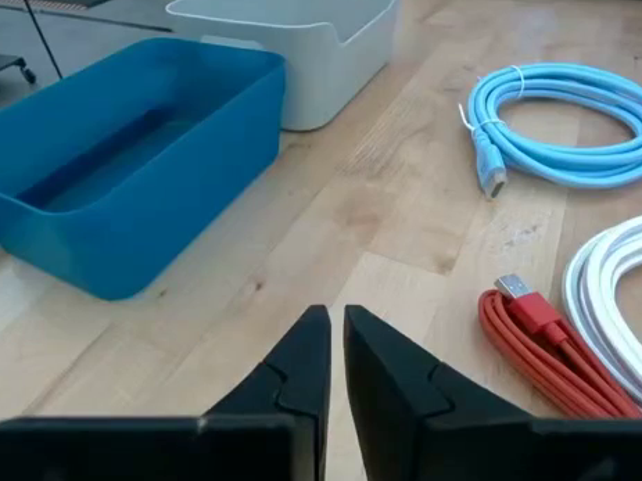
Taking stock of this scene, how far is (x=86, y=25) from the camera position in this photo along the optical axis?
10.332 ft

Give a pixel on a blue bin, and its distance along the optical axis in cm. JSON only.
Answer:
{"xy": [122, 153], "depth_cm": 32.6}

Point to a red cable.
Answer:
(538, 333)

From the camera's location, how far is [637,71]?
413 mm

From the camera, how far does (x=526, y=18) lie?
1.710 ft

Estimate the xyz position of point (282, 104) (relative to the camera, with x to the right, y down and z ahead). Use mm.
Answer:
(-27, -91, 300)

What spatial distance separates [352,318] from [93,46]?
3375 mm

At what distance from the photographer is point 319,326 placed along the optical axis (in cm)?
9.1

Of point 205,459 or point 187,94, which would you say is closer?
point 205,459

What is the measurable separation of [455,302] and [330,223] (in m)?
0.09

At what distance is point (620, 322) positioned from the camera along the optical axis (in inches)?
7.65

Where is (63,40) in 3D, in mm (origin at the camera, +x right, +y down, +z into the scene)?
(-1758, -1361, 2929)

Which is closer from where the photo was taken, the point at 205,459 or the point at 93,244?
the point at 205,459

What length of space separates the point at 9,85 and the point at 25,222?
2909 millimetres

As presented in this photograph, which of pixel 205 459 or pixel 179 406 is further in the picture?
pixel 179 406

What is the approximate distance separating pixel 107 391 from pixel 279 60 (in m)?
0.22

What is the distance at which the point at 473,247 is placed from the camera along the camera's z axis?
0.836 ft

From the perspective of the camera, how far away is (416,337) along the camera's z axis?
0.21 m

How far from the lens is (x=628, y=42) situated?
46.1 cm
